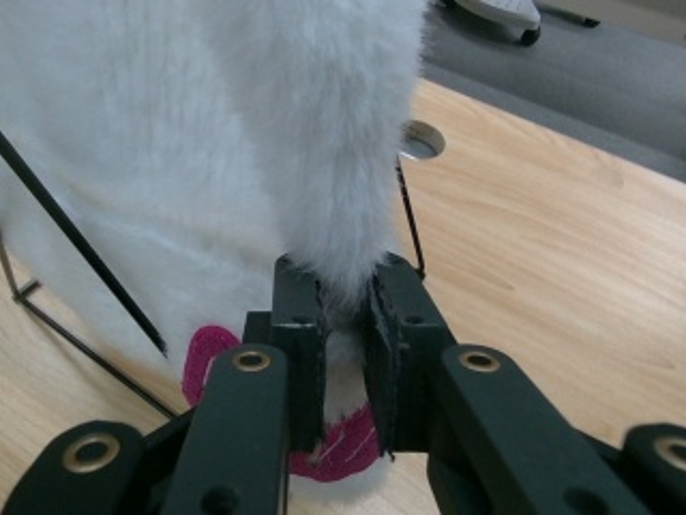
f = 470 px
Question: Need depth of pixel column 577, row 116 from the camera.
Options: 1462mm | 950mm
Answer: 1462mm

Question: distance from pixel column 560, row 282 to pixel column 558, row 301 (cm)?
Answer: 1.6cm

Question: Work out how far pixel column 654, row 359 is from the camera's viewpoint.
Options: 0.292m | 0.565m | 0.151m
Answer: 0.292m

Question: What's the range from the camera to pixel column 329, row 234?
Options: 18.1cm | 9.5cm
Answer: 9.5cm

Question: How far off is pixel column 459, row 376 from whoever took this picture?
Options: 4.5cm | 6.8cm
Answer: 6.8cm

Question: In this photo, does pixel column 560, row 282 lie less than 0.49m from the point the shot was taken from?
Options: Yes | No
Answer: Yes

